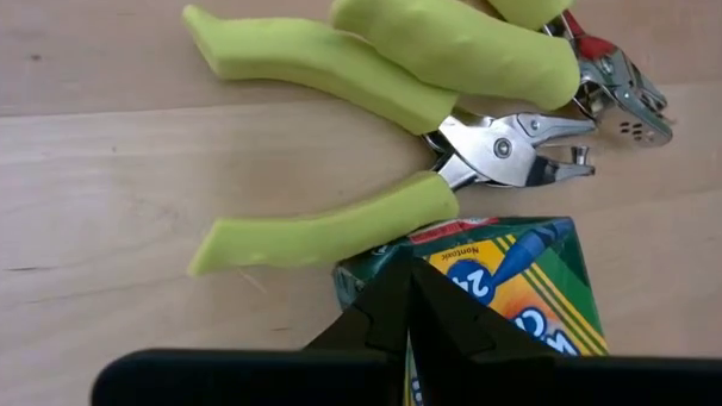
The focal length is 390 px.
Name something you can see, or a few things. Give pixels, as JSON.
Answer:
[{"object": "crayon box", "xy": [506, 291]}]

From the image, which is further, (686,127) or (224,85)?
(686,127)

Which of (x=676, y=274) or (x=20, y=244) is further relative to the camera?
(x=676, y=274)

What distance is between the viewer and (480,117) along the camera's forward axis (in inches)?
4.79

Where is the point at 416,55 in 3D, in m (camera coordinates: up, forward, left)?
(0.039, 0.102, -0.015)

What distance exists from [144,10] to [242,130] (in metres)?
0.039

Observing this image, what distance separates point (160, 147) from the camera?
10.6 centimetres

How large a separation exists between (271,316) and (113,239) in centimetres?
4.8

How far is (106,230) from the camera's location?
0.103 m

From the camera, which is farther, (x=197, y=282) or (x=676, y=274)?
(x=676, y=274)

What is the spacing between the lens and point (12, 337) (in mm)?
99

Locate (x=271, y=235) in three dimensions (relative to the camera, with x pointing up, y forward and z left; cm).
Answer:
(-0.9, 10.3, 2.4)

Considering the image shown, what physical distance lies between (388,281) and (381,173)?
0.044 meters

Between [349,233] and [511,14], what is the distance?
9.1cm

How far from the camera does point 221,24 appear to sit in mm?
102

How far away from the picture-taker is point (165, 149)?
10.6 cm

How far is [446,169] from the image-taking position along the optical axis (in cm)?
11.9

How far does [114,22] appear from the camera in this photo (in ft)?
0.332
